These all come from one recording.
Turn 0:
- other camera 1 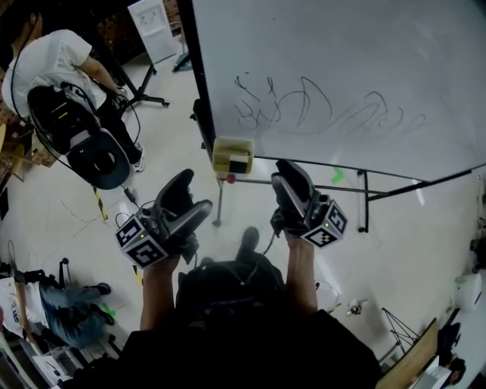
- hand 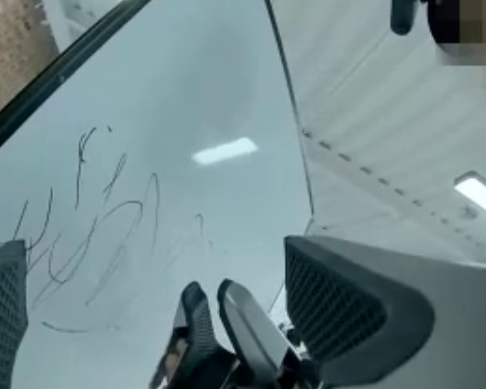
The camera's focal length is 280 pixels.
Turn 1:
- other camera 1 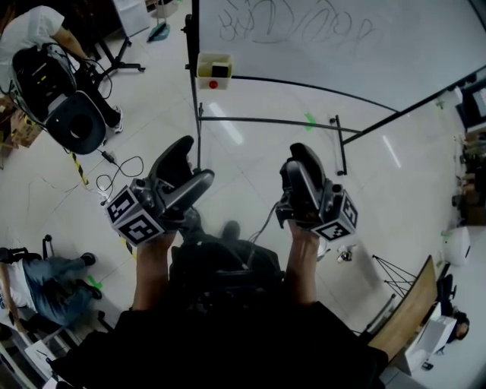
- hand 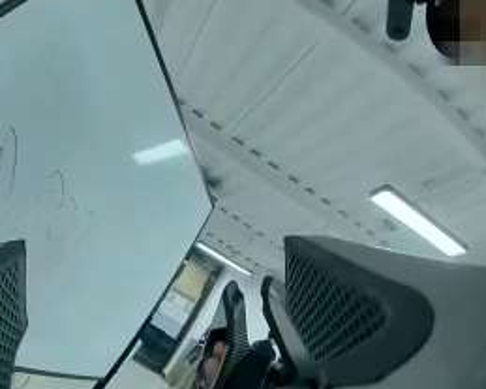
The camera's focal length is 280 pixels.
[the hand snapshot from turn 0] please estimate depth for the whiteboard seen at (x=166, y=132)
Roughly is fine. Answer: approximately 14 in
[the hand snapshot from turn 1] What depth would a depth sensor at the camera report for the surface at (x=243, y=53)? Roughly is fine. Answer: approximately 80 in
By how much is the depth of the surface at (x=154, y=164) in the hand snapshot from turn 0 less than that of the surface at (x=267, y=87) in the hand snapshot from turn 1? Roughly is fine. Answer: 75 in
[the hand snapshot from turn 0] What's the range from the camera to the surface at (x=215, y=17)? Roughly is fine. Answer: approximately 15 in
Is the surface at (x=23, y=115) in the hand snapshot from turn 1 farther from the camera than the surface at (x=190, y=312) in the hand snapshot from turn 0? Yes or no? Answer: yes
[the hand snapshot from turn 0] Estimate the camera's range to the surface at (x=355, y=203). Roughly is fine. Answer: approximately 136 in
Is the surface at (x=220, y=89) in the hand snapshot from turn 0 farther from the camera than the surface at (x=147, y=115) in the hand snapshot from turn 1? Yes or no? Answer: no
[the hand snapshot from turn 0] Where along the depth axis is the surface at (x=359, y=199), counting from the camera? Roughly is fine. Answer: approximately 131 in
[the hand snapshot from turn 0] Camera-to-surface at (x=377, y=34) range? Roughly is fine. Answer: approximately 65 in
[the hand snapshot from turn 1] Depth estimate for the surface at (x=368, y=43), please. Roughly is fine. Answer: approximately 62 in
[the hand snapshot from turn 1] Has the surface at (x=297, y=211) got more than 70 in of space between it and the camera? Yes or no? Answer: yes
